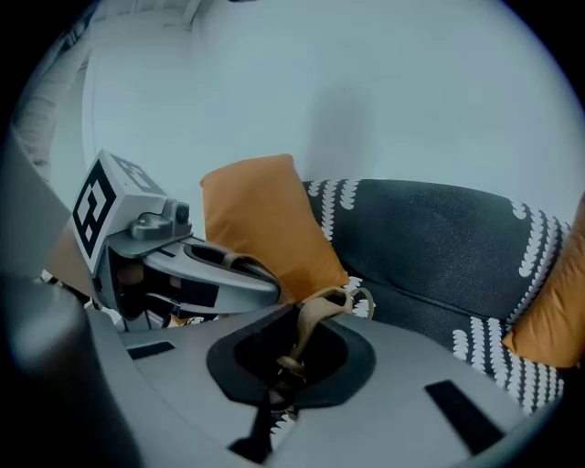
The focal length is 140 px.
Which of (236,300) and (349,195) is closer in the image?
(236,300)

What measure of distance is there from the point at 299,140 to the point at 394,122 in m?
0.362

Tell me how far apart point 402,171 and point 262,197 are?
17.22 inches

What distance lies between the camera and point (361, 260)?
436 mm

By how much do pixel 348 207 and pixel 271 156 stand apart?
0.359m

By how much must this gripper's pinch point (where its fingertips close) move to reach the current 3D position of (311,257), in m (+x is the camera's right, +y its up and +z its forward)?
(0.056, -0.017, 0.295)

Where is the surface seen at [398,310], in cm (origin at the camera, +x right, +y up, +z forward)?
(30.0, -22.3, 31.4)

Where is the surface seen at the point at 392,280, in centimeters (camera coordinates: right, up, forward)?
(31.4, -14.9, 37.6)

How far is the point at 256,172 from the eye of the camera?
446 mm

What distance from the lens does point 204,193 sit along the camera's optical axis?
17.55 inches

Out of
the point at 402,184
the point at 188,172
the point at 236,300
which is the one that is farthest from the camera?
the point at 188,172

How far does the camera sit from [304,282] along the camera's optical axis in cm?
39.1

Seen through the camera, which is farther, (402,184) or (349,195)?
(349,195)

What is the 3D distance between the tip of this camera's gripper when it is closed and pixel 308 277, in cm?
30.0

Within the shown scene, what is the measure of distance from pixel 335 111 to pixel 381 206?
1.185 ft

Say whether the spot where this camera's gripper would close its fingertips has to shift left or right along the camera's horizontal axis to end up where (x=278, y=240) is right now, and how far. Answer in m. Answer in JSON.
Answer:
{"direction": "left", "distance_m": 0.039}

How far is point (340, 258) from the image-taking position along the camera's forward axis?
49.2cm

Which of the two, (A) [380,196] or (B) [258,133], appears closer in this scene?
(A) [380,196]

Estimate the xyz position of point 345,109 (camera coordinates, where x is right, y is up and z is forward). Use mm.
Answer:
(168, 415, 352)

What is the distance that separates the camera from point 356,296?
394 millimetres

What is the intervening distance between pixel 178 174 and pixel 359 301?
4.971ft

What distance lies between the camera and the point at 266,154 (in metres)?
0.663

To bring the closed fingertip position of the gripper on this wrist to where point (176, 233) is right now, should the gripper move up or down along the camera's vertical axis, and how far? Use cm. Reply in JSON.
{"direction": "up", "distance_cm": 5.3}

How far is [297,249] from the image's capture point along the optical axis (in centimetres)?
39.5

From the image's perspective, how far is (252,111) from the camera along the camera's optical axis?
0.586m

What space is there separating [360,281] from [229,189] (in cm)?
53.8

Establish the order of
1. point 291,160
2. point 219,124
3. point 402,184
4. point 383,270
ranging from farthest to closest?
point 219,124 > point 291,160 > point 383,270 > point 402,184
